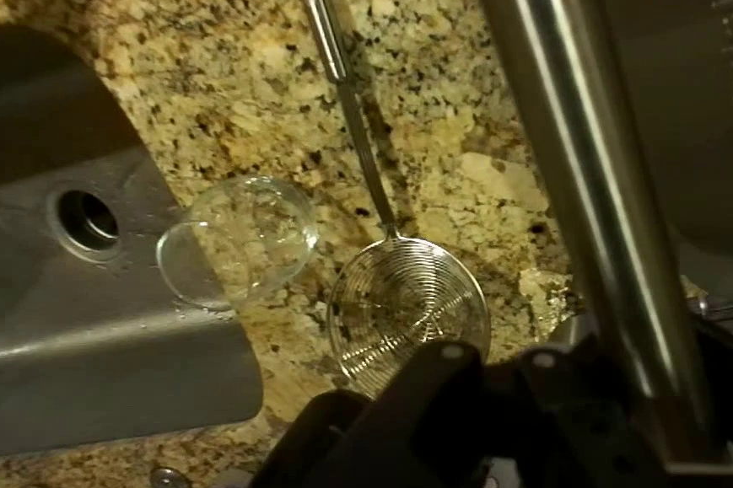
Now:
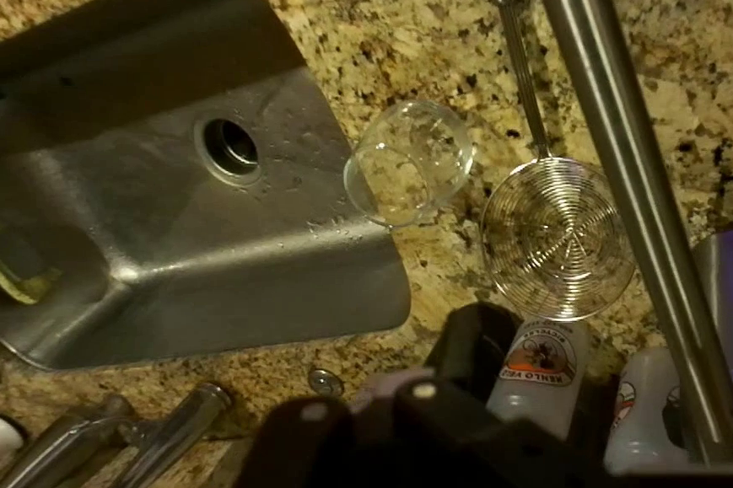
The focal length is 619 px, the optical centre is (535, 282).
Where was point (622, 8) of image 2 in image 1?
[464, 90]
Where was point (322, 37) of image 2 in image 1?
[155, 108]
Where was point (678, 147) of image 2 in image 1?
[530, 228]
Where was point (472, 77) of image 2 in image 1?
[316, 154]
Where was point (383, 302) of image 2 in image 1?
[240, 391]
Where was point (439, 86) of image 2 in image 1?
[282, 162]
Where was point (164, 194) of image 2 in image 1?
[10, 270]
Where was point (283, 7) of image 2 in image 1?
[111, 75]
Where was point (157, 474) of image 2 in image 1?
out of view
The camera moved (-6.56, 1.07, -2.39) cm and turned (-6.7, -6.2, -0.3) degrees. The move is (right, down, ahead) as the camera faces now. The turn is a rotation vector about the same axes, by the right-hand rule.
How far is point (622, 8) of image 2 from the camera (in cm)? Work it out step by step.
Same point in image 1: (464, 90)
Lens distortion: small
Corrected for the turn = (464, 90) rotated by (6.7, 6.2, 0.3) degrees = (531, 9)
Shift in x = 531 - 622 = -91 px
Pixels from centre = 531 - 535 = -4 px
Depth = (focal length * move right - pixels from centre * move ahead) / shift = (619 * (-6.56) - (-4) * (-2.39)) / (-91) = (-4060.64 - 9.56) / (-91) = -4070.2 / (-91) = 44.7 cm
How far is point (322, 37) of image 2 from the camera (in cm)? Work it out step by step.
Same point in image 1: (155, 108)
Lens distortion: small
Corrected for the turn = (155, 108) rotated by (6.7, 6.2, 0.3) degrees = (230, 38)
Shift in x = 230 - 322 = -92 px
Pixels from centre = 230 - 535 = -305 px
Depth = (focal length * move right - pixels from centre * move ahead) / shift = (619 * (-6.56) - (-305) * (-2.39)) / (-92) = (-4060.64 - 728.95) / (-92) = -4789.59 / (-92) = 52.1 cm
